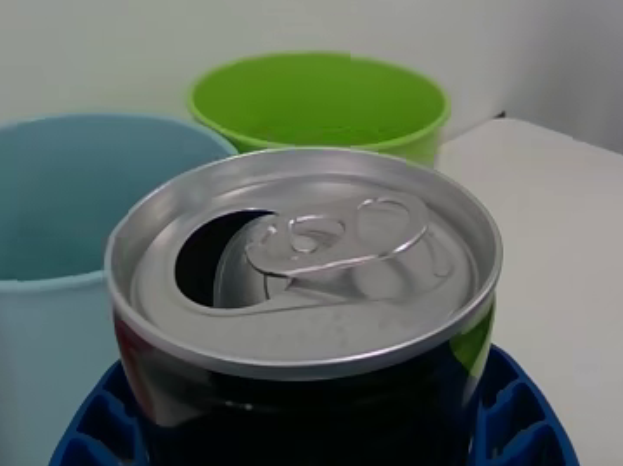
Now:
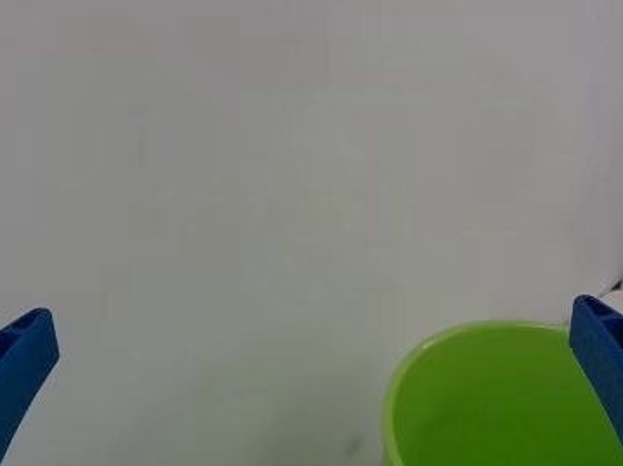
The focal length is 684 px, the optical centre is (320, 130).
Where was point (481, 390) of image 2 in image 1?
[291, 106]
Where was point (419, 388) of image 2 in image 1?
[233, 92]
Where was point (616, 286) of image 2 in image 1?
[497, 115]
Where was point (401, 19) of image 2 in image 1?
out of view
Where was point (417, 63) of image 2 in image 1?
out of view
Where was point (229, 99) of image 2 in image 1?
out of view
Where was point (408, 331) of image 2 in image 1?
hidden
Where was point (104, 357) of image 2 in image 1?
[9, 69]
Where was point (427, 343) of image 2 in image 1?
[236, 60]
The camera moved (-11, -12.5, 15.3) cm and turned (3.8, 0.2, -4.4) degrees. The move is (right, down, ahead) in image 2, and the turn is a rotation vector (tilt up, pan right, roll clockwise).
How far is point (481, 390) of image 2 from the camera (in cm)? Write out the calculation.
Match in image 1: (291, 106)
Lens distortion: small
With the camera's turn undone = (291, 106) rotated by (-3.8, -0.2, 4.4) degrees = (289, 149)
Parallax in y = 149 - 390 = -241 px
Pixels from centre = 149 - 130 = 19 px
Depth = (focal length * move down - pixels from centre * move ahead) / parallax = (684 * (-12.5) - 19 * 15.3) / (-241) = (-8550 - 290.7) / (-241) = -8840.7 / (-241) = 36.7 cm
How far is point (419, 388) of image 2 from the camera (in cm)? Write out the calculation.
Match in image 1: (233, 92)
Lens distortion: small
With the camera's turn undone = (233, 92) rotated by (-3.8, -0.2, 4.4) degrees = (232, 131)
Parallax in y = 131 - 388 = -257 px
Pixels from centre = 131 - 130 = 1 px
Depth = (focal length * move down - pixels from centre * move ahead) / parallax = (684 * (-12.5) - 1 * 15.3) / (-257) = (-8550 - 15.3) / (-257) = -8565.3 / (-257) = 33.3 cm
